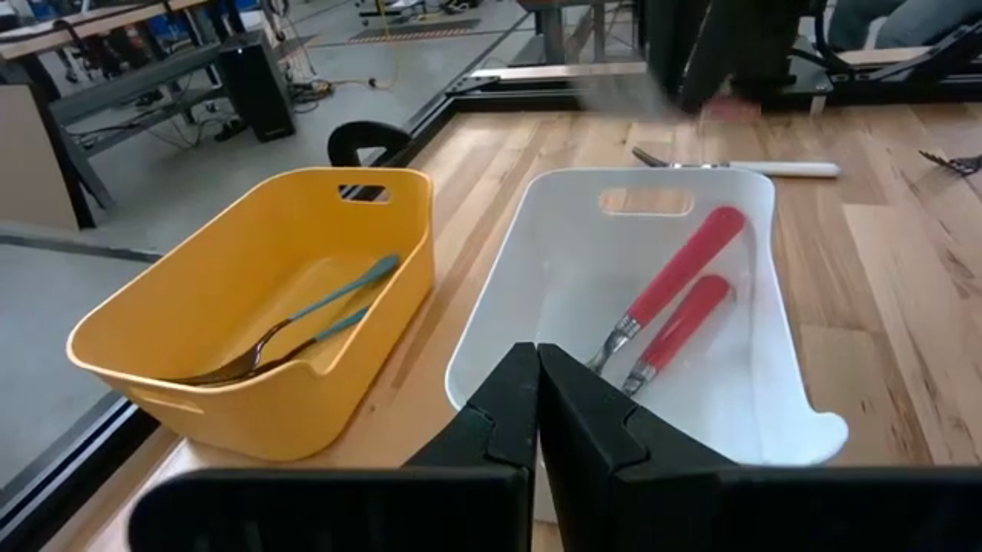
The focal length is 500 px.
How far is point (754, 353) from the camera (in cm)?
27.2
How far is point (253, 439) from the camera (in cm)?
24.7
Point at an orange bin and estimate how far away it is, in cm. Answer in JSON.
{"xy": [295, 239], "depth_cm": 39.5}
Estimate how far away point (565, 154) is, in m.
0.521
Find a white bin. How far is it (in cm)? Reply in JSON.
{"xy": [585, 253], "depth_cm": 34.0}
